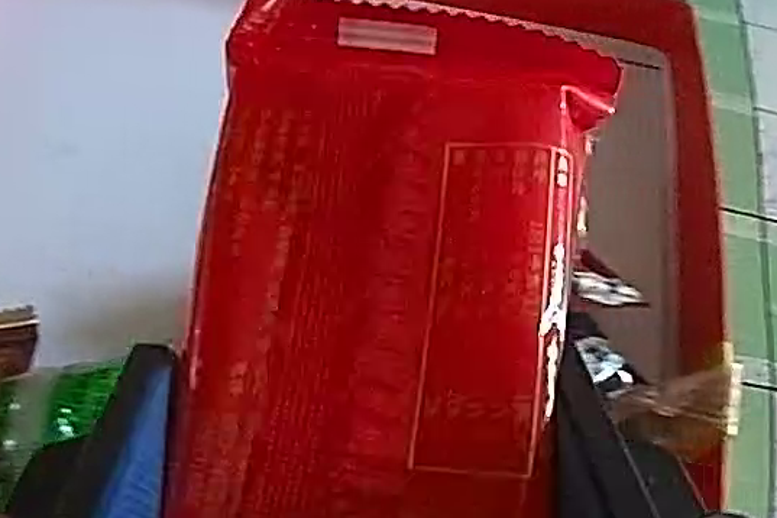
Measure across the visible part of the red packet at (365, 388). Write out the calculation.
Physical span ≈ 4.7 cm
Opposite edges: (184, 358), (546, 419)
Span in pixels = √((546 - 184)² + (419 - 358)²) = 367 px
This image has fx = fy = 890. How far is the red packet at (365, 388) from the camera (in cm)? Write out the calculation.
Distance from the camera = focal length × physical span / span in pixels = 890 × 4.7 / 367 = 11.4 cm
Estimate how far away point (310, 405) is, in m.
0.11
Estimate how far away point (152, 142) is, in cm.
25.2
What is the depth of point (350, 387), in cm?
10.7
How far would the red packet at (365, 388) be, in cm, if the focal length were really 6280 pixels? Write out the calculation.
Distance from the camera = focal length × physical span / span in pixels = 6280 × 4.7 / 367 = 80.4 cm
